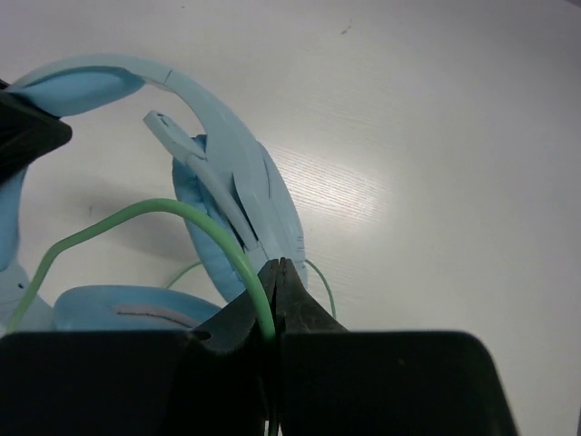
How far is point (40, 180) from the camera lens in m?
0.38

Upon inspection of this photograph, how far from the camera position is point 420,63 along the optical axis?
47.9 cm

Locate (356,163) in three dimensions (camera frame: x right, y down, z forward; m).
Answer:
(0.079, -0.071, 0.446)

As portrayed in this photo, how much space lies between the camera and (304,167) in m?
0.43

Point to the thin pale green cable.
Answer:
(205,223)

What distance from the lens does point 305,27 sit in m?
0.45

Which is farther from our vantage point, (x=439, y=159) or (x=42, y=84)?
(x=439, y=159)

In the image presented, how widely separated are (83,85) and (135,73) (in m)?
0.03

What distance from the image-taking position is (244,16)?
0.44m

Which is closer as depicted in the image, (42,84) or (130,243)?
(42,84)

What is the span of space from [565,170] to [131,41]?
1.965 feet

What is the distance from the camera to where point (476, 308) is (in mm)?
457

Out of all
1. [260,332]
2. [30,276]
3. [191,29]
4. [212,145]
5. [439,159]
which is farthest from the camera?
[439,159]

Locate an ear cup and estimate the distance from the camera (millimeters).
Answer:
(241, 204), 179 millimeters

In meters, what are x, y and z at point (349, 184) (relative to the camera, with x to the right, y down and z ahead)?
(0.071, -0.044, 0.442)

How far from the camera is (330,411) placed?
1.14 inches

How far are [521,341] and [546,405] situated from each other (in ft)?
0.29

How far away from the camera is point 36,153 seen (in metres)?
0.22

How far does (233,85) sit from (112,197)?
190 mm
